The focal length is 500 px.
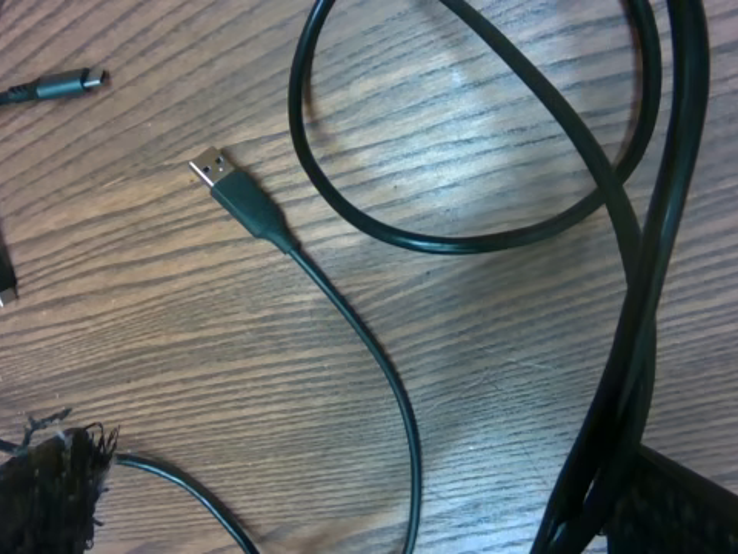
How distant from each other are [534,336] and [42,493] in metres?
0.151

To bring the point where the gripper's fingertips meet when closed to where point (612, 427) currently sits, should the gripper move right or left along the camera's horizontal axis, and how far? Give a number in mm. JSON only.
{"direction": "right", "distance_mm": 43}

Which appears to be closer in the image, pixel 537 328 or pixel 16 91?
pixel 537 328

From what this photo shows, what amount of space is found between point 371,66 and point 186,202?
0.091 metres

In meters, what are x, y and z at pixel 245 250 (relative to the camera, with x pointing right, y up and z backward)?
(-0.050, 0.011, -0.200)

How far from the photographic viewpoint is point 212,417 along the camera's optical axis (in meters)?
0.217

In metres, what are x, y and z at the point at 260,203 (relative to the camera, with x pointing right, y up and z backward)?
(-0.041, 0.028, -0.190)

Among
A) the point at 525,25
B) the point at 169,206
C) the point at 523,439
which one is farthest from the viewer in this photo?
the point at 169,206

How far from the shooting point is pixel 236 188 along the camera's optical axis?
190 mm

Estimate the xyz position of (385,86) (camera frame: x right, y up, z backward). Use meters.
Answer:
(0.006, 0.067, -0.177)

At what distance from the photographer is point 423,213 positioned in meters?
0.181

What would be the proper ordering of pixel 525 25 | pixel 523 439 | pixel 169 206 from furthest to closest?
1. pixel 169 206
2. pixel 523 439
3. pixel 525 25

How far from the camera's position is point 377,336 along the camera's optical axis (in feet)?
0.631

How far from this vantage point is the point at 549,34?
162mm

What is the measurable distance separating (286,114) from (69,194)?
0.109 meters

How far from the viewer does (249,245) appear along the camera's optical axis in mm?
199

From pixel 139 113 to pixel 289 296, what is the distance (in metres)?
0.098

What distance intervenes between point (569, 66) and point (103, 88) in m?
0.181

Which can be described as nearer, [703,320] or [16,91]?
[703,320]

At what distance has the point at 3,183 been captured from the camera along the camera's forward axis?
224 millimetres

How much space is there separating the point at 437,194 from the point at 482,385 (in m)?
0.072

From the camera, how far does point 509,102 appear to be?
16.8 cm

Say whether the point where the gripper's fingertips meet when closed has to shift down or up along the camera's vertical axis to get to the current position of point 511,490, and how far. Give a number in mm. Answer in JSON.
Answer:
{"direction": "down", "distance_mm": 46}

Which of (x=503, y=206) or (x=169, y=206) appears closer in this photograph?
(x=503, y=206)

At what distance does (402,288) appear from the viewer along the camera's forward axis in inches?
7.36

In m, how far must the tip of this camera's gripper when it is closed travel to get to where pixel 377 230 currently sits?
0.103

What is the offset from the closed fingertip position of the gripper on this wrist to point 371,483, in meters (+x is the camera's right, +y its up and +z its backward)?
(0.004, -0.050, -0.109)
